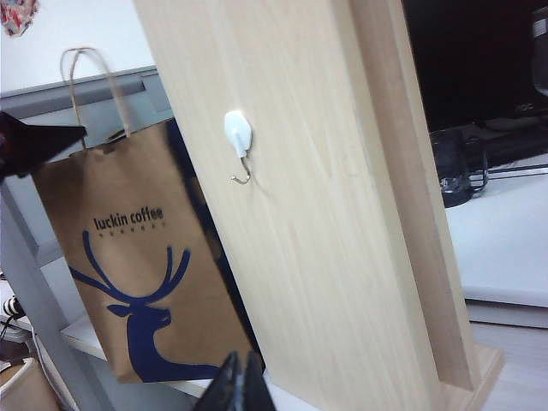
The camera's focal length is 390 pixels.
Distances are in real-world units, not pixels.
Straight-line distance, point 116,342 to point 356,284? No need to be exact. Approx. 36 cm.
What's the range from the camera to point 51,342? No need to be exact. Approx. 73 cm.
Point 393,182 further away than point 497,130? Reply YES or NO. NO.
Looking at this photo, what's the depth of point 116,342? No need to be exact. Approx. 49 cm.
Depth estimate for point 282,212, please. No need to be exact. Approx. 29 cm.
